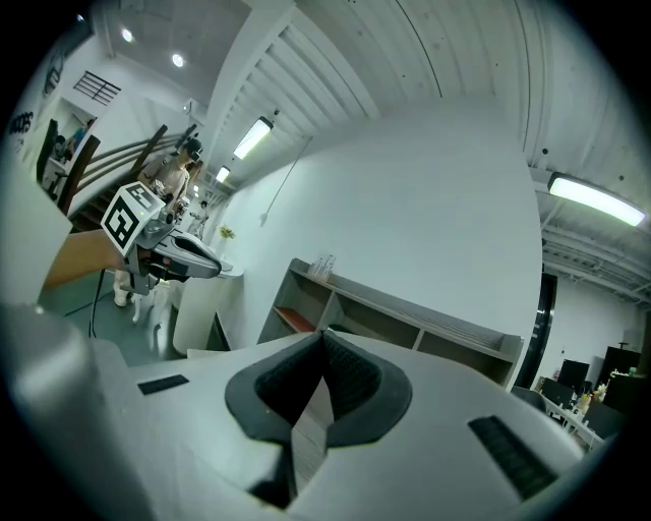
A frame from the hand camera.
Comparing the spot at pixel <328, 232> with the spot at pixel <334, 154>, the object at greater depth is the spot at pixel <334, 154>.
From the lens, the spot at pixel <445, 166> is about 0.552 m away.
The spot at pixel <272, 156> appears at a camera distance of 2.411 m.
